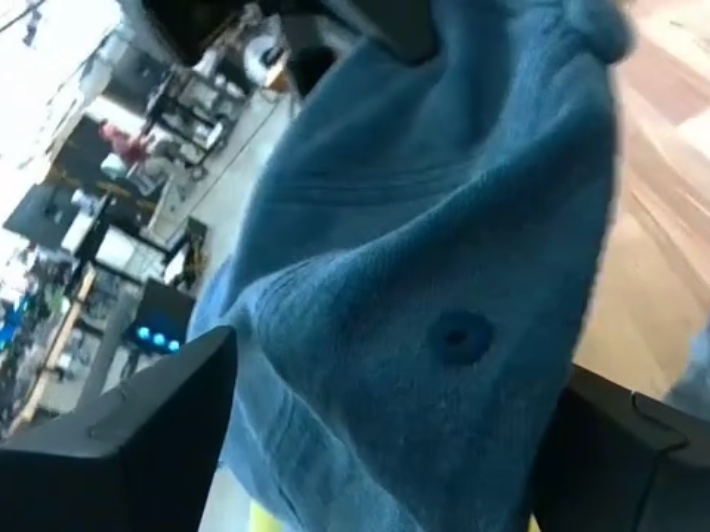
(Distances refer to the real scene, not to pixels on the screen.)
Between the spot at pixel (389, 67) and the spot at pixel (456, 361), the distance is 114 millimeters.
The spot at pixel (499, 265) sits 81 millimeters from the camera.
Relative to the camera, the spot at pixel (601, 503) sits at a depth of 71 millimeters.
